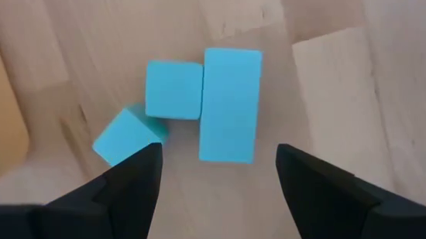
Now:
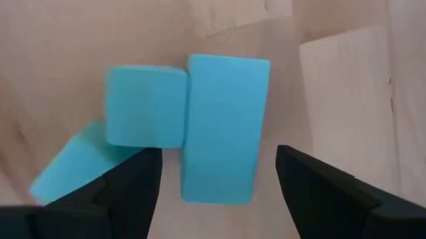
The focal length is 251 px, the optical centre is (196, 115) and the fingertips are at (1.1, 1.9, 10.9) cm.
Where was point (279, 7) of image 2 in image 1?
[274, 16]
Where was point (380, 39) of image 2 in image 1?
[359, 38]
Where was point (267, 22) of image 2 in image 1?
[264, 28]
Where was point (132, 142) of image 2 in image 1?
[164, 115]
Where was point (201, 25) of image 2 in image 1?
[214, 31]
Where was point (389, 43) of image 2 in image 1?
[368, 42]
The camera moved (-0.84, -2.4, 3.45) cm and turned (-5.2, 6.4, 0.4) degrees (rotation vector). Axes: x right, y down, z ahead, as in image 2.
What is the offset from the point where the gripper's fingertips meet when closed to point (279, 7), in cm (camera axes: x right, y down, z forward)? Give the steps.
Match in image 1: (274, 16)
Lens distortion: small
Corrected for the turn = (274, 16) rotated by (5.2, -6.4, -0.4) degrees = (246, -9)
Shift in x = 246 - 279 = -33 px
Pixels from centre = 246 - 196 = 50 px
Depth = (focal length · move right - pixels from centre · move ahead) / shift = (251 · (-0.84) - 50 · 3.45) / (-33) = (-210.84 - 172.5) / (-33) = -383.34 / (-33) = 11.6 cm
Right of the camera = (x - centre x) · depth / focal length = (279 - 196) · 11.6 / 251 = 3.8 cm
Down from the camera = (y - centre y) · depth / focal length = (7 - 115) · 11.6 / 251 = -5.0 cm
Offset = (right, down, depth) - fingertips = (3.8, -5.0, 11.6) - (1.1, 1.9, 10.9) = (2.7, -6.9, 0.7) cm
Would closing now pinch that exact spot? no
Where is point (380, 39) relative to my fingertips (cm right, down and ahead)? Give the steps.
Match in image 1: (359, 38)
Lens distortion: small
Corrected for the turn = (359, 38) rotated by (5.2, -6.4, -0.4) degrees = (325, 17)
Shift in x = 325 - 380 = -55 px
Pixels from centre = 325 - 196 = 129 px
Depth = (focal length · move right - pixels from centre · move ahead) / shift = (251 · (-0.84) - 129 · 3.45) / (-55) = (-210.84 - 445.05) / (-55) = -655.89 / (-55) = 11.9 cm
Right of the camera ≈ 8.9 cm
Down from the camera ≈ -3.7 cm
Offset = (right, down, depth) - fingertips = (8.9, -3.7, 11.9) - (1.1, 1.9, 10.9) = (7.8, -5.6, 1.0) cm
Would closing now pinch that exact spot? no
